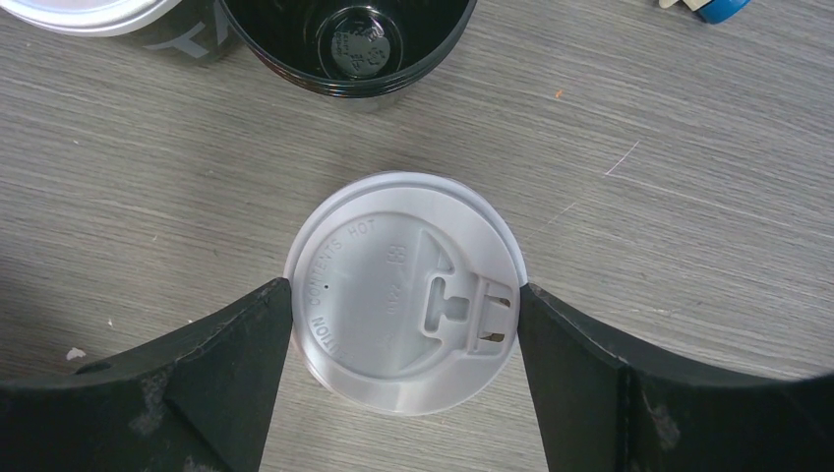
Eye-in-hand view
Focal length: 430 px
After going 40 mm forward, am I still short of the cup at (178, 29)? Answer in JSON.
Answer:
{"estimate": true}
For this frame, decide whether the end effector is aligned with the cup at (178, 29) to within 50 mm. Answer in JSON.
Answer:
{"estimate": false}
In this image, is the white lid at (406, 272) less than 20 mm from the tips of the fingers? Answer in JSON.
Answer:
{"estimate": true}
